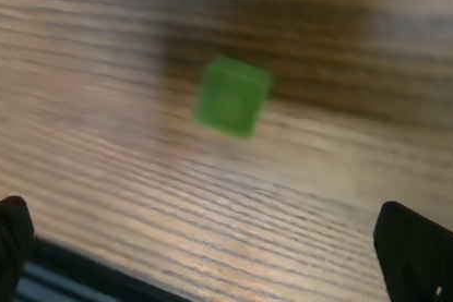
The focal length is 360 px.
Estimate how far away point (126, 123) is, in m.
0.19
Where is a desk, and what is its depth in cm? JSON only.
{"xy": [421, 40], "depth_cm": 14.5}
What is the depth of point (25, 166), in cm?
21.5
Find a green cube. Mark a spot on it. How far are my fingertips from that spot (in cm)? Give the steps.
Where the fingertips would meet: pixel (202, 219), depth ~ 9.9 cm
Green cube: pixel (233, 98), depth ~ 14.4 cm
Ahead = object depth - fingertip depth = 14.4 - 9.9 = 4.5 cm
Right of the fingertips ~ 1.2 cm
Down from the fingertips ~ -3.5 cm
Distance = sqrt(ahead**2 + right**2 + down**2) = sqrt(4.5**2 + 1.2**2 + (-3.5)**2) = 5.8 cm
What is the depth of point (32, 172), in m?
0.21
